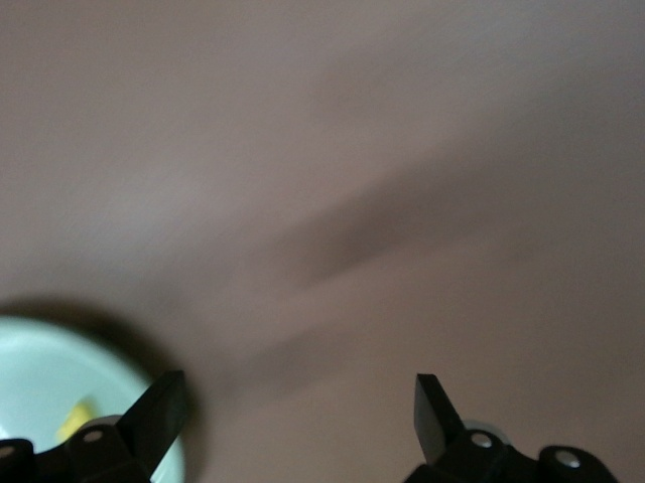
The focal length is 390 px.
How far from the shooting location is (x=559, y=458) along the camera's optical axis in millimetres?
96

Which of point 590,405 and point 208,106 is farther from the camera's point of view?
point 590,405

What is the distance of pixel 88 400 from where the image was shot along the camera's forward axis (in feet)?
0.861

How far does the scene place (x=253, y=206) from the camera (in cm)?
23.3

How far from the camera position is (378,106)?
218 mm

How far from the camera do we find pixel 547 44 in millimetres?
209

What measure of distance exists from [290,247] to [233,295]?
0.049m

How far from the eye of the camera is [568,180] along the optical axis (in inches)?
8.92

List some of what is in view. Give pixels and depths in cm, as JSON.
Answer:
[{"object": "yellow lowercase letter", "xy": [77, 418], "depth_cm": 26.2}, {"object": "green plate", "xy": [39, 367], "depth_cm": 25.7}]

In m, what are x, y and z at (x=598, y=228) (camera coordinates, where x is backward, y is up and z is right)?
(-0.234, 0.010, 0.165)

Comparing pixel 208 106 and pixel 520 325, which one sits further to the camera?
pixel 520 325

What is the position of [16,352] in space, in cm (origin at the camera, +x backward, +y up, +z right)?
(-25.2, -7.0, -20.1)

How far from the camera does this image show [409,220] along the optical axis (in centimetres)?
23.4

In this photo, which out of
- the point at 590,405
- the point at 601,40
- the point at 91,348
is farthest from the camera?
the point at 590,405

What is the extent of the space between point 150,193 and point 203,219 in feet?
0.112

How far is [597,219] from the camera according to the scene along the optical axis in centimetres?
23.2

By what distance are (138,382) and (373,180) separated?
19.1cm

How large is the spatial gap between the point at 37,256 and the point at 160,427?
178 millimetres
